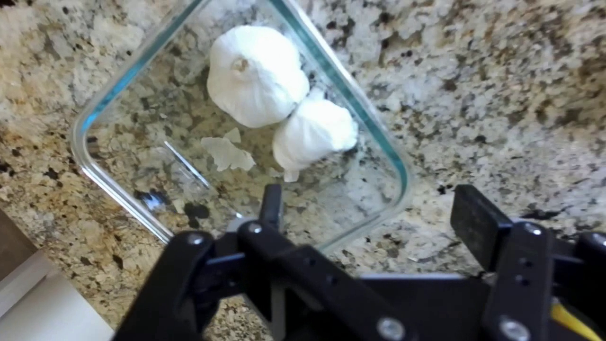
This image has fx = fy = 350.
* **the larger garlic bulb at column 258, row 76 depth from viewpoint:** 8 inches
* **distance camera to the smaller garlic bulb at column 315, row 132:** 8 inches
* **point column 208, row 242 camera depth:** 4 inches
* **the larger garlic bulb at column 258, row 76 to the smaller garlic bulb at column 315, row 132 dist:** 2 inches
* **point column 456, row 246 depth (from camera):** 11 inches
